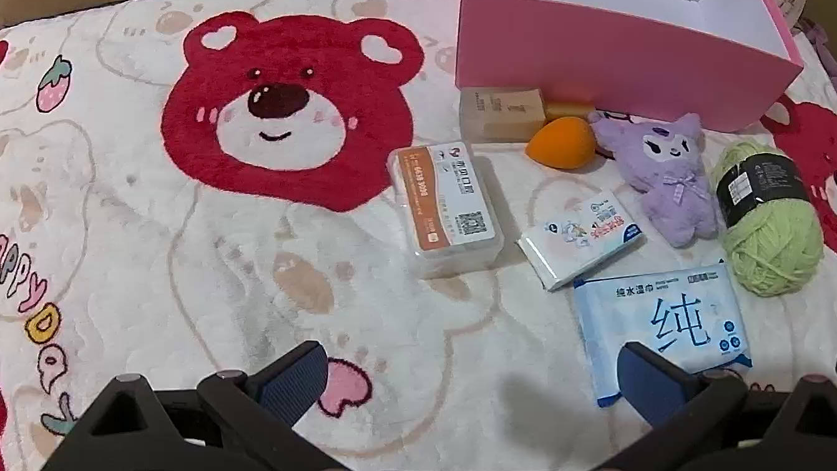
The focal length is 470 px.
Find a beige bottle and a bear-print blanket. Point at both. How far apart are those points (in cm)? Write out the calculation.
Beige bottle: pixel (504, 111), depth: about 32.5 cm
Bear-print blanket: pixel (213, 240), depth: about 26.9 cm
Difference across the image: about 20.9 cm
Depth difference = 32.5 - 26.9 = 5.6 cm
Distance = sqrt(difference across the image^2 + depth difference^2) = sqrt(20.9^2 + 5.6^2) = 21.6 cm
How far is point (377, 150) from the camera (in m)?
0.324
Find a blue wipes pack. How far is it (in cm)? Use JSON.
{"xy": [663, 326], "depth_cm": 27.5}
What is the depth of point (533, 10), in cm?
26.4
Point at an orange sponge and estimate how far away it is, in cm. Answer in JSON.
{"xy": [560, 142], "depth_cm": 31.7}
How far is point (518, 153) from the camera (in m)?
0.337
